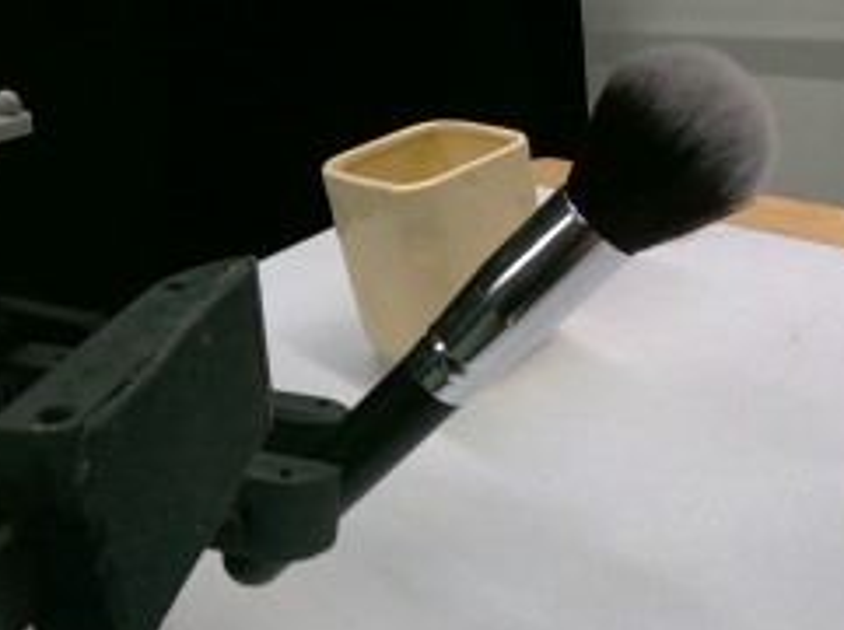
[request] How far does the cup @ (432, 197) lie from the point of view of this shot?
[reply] 32.6 cm
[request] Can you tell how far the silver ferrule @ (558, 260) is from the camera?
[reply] 14.7 cm
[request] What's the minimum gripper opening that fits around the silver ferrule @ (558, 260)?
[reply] 1.8 cm
